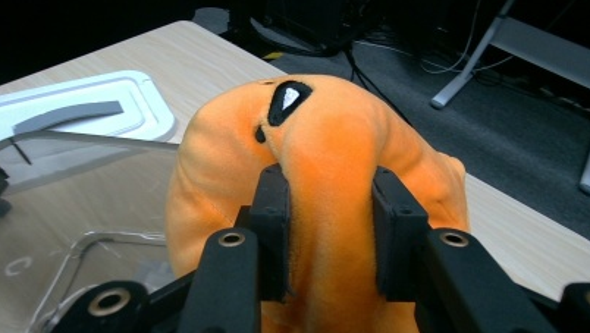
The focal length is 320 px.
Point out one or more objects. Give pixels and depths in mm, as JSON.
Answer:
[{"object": "orange plush pumpkin", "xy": [325, 154], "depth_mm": 90}, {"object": "white lid", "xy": [81, 110], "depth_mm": 425}, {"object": "tub", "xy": [66, 233], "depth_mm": 336}]

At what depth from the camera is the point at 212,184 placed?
0.118 m

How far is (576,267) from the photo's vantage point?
0.394 metres

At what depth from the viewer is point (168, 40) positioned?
1.951ft

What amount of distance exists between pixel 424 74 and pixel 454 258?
2026 millimetres

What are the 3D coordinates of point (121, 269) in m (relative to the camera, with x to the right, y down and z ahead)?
(-0.174, 0.103, 0.319)

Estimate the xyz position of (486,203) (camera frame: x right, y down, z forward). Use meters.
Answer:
(0.269, 0.052, 0.443)

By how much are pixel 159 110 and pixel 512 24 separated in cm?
183.8

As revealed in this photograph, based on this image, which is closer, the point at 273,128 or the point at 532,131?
the point at 273,128

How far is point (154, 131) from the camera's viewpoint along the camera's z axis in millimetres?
436

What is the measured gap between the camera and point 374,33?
2.078 m

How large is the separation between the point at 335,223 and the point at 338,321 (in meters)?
0.027

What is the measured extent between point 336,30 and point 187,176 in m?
1.796

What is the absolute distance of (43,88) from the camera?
458 millimetres

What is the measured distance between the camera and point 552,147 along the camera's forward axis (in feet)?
5.228

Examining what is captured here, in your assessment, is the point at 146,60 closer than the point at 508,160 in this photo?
Yes

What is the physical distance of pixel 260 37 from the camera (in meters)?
1.822

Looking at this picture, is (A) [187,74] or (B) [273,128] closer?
(B) [273,128]
